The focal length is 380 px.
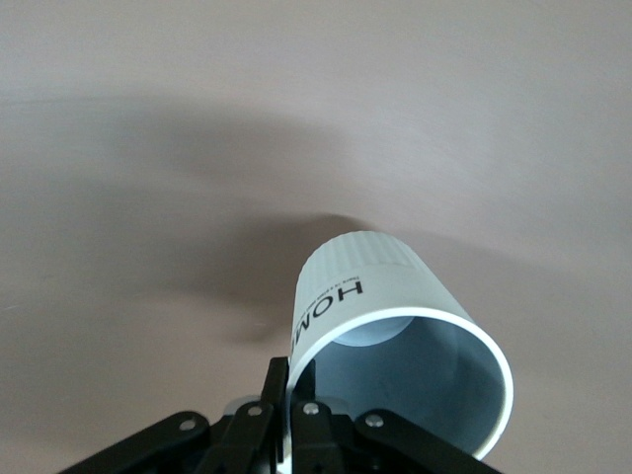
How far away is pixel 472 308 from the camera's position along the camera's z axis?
27.3 cm

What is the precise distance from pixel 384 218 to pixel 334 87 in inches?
3.56

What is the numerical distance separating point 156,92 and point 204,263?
0.377ft

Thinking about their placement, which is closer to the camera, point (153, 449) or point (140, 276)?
point (153, 449)

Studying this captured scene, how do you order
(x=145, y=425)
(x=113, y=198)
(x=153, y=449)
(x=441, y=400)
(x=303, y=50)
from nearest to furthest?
(x=153, y=449) → (x=441, y=400) → (x=303, y=50) → (x=113, y=198) → (x=145, y=425)

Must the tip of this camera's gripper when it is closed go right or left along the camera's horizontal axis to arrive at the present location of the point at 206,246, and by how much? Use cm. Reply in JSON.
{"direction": "left", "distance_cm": 6.6}

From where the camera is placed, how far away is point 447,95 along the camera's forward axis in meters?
0.24

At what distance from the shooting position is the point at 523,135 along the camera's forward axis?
0.801 feet

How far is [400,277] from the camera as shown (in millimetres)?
143

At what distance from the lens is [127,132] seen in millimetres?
246

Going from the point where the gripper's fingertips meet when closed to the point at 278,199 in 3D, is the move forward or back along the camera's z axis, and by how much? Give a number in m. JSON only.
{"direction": "forward", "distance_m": 0.092}

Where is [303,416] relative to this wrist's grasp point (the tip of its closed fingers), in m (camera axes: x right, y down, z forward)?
(0.006, -0.007, -0.050)

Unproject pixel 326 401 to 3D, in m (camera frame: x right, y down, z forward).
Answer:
(0.003, 0.069, 0.161)

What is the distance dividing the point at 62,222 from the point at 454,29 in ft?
0.93

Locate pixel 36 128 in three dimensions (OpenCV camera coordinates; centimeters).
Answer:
(-18.3, -7.1, 24.5)

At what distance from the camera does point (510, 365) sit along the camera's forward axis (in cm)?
28.3

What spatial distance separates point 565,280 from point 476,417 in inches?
6.72

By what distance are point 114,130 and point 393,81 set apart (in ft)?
0.59

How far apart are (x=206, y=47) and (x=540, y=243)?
254mm

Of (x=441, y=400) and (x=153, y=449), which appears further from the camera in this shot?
(x=441, y=400)

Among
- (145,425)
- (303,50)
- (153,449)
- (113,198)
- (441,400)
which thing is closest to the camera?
(153,449)

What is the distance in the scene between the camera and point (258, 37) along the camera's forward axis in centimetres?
23.1

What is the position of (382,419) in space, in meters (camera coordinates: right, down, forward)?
(0.018, 0.051, 0.108)

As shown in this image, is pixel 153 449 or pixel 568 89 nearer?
pixel 153 449

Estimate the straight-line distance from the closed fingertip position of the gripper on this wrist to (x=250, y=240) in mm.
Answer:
120

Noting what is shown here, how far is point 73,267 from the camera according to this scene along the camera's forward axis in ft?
0.88

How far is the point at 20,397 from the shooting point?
29.3 centimetres
